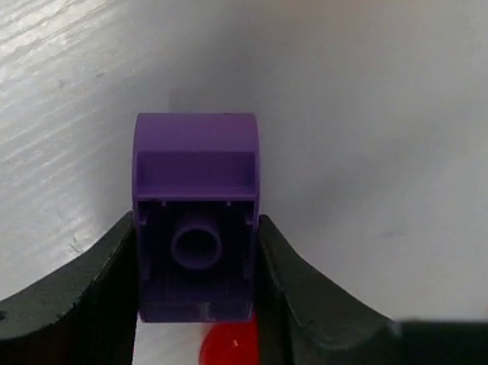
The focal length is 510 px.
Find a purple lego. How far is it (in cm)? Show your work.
Location: (197, 160)
Endpoints: (195, 114), (195, 321)
Apparent size = 321 - 114 = 207 px
Physical size ~ 5.5 cm
Depth = focal length * physical size / apparent size = 510 * 5.5 / 207 = 13.6 cm
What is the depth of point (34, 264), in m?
0.172
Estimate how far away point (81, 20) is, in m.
0.151
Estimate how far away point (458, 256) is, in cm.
19.0
